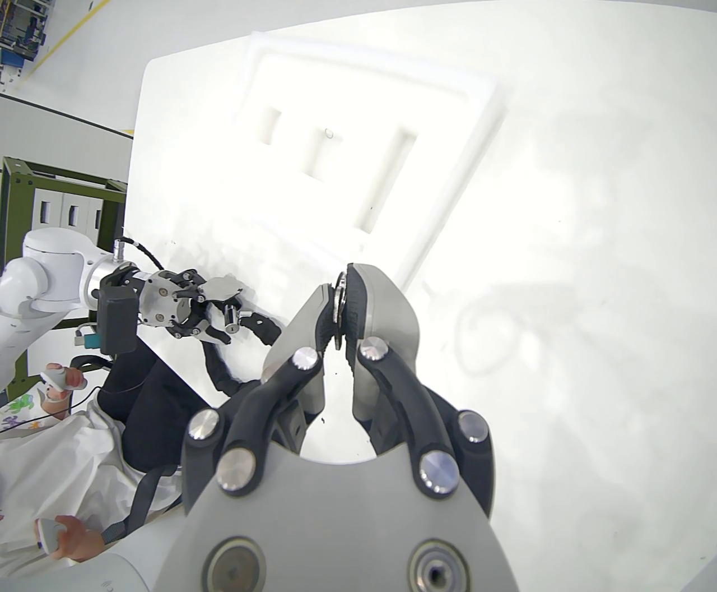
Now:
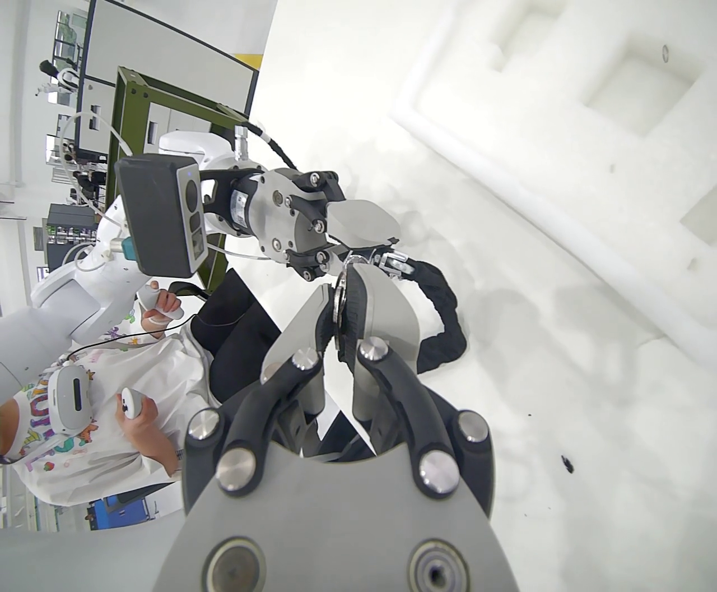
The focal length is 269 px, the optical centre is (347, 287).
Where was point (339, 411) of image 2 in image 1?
hidden
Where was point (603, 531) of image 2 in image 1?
hidden
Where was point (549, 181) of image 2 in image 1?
[296, 218]
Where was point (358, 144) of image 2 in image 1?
[207, 208]
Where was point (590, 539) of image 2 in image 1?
hidden
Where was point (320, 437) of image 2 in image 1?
hidden
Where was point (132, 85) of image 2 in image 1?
[16, 175]
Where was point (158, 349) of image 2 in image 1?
[61, 428]
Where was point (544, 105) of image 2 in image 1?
[287, 174]
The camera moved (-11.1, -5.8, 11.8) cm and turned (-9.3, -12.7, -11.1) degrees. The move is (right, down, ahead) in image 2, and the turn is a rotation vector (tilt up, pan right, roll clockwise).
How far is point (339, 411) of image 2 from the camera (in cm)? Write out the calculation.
Same point in image 1: hidden, so can't triangulate
Depth: about 72.9 cm
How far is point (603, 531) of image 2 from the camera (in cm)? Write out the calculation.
Same point in image 1: hidden, so can't triangulate
Depth: about 18.7 cm
